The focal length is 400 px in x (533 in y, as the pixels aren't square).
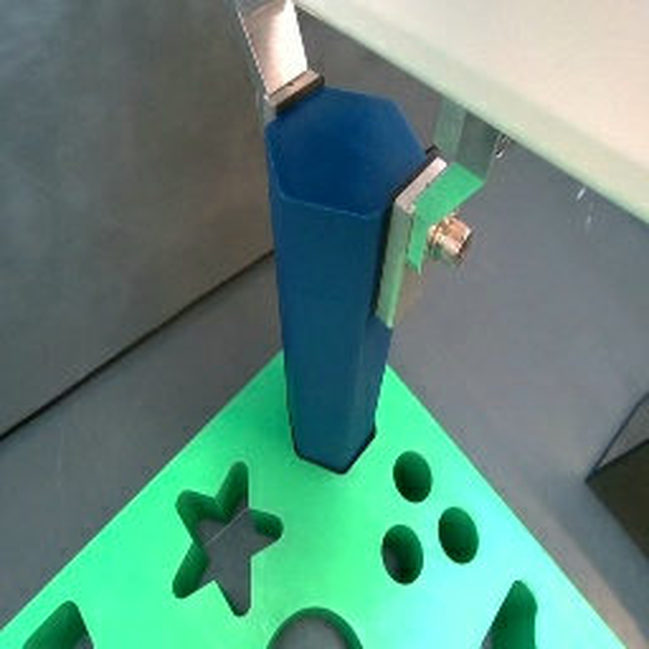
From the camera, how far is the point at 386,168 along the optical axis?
0.116 meters

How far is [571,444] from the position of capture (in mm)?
283

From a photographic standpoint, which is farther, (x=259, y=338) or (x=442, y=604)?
(x=259, y=338)

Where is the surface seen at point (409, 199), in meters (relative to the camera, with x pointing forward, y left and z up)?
(0.109, -0.025, 0.026)

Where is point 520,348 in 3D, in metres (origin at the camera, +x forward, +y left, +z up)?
(0.315, -0.163, -0.013)

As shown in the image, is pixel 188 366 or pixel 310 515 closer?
pixel 310 515

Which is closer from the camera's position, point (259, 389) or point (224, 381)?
point (259, 389)

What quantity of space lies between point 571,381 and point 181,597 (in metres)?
0.294

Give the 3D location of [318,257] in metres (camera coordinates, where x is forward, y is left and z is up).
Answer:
(0.119, 0.000, 0.016)

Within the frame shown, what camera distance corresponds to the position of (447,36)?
7.4 centimetres

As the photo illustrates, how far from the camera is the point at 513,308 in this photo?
13.04 inches

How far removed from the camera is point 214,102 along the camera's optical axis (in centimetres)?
29.7

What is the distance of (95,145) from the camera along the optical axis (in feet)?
0.861

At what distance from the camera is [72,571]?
19.0 cm

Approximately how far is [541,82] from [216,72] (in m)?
0.277

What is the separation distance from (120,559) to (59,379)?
5.02 inches

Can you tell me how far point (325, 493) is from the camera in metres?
0.213

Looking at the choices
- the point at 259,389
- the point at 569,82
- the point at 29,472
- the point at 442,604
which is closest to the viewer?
the point at 569,82

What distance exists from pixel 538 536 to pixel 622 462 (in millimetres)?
61

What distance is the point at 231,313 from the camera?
0.315m

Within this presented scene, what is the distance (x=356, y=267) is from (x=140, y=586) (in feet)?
0.528

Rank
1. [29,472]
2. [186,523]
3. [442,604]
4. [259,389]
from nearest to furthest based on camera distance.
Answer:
[442,604]
[186,523]
[259,389]
[29,472]
